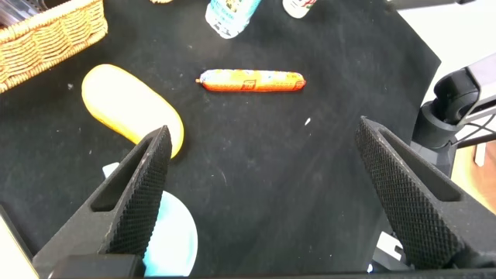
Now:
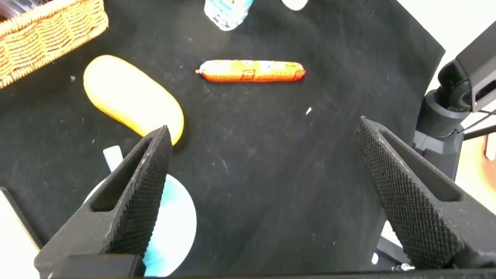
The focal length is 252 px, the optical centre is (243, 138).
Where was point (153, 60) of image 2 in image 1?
[153, 67]
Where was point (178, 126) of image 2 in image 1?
[178, 137]
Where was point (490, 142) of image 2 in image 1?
[480, 149]
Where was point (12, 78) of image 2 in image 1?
[7, 86]
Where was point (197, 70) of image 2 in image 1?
[197, 80]
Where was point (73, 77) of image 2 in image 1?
[70, 85]
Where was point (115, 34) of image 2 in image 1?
[114, 40]
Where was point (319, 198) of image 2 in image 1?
[317, 210]
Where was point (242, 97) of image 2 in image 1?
[241, 107]
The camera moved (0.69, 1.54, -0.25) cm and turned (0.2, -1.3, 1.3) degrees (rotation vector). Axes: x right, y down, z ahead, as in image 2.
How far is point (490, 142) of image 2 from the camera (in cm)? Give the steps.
In image 1: (480, 149)
Lens distortion: small
Without the rotation = (480, 149) rotated by (-0.2, 1.3, -1.3) degrees = (491, 145)
Parallax in y = 145 − 142 = 3 px, too small to triangulate
Depth ≈ 174.7 cm
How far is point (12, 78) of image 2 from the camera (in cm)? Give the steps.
In image 1: (7, 86)
Lens distortion: small
Without the rotation = (7, 86) rotated by (-0.2, 1.3, -1.3) degrees = (17, 93)
Parallax in y = 93 − 78 = 15 px
Pixels from centre = 93 − 138 = -45 px
Depth = (focal length × move down − pixels from centre × move ahead) / parallax = (252 × 1.54 − (-45) × (-0.25)) / 15 = (388.08 − 11.25) / 15 = 376.83 / 15 = 25.1 cm
